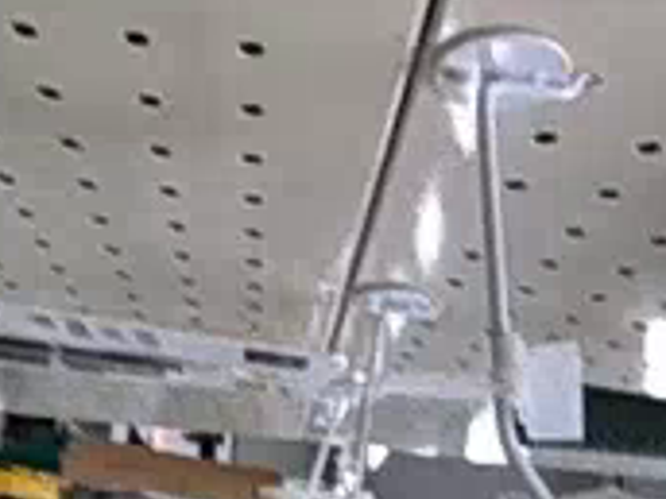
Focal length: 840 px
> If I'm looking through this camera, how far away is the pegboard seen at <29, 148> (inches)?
10.5 in
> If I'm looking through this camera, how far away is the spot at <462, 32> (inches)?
7.8 in
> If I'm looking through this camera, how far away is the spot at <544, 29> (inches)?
7.7 in
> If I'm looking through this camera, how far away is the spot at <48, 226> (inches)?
12.7 in
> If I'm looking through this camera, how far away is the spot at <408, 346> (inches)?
16.7 in
